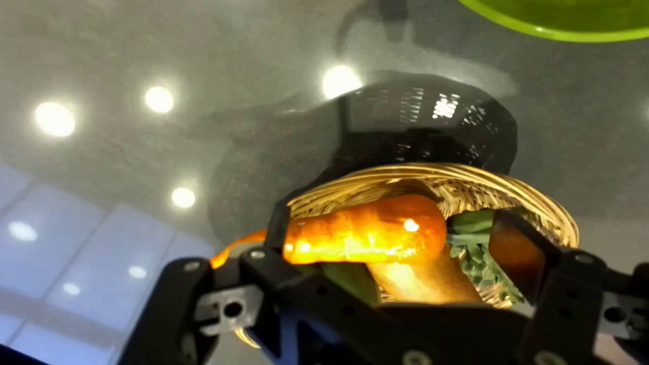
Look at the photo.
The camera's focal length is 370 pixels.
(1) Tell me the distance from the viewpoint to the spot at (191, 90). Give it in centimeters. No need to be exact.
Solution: 25
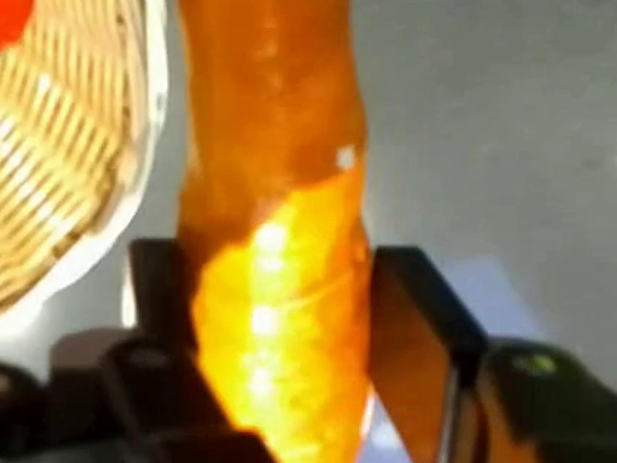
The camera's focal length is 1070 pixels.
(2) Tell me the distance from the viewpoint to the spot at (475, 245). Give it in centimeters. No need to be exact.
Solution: 51
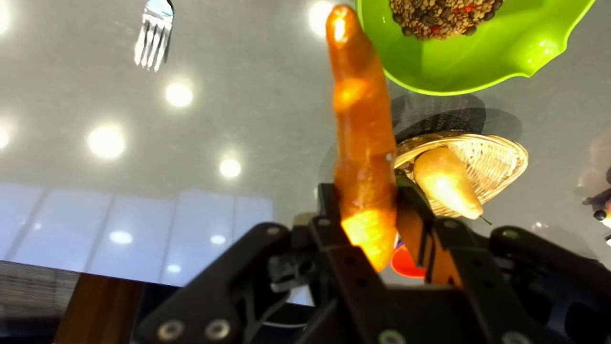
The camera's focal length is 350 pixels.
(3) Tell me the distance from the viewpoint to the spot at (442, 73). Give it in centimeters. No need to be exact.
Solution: 34
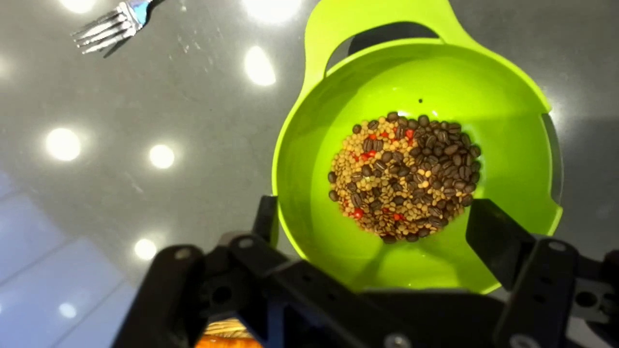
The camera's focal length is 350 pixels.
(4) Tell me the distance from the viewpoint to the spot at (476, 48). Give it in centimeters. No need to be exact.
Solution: 20
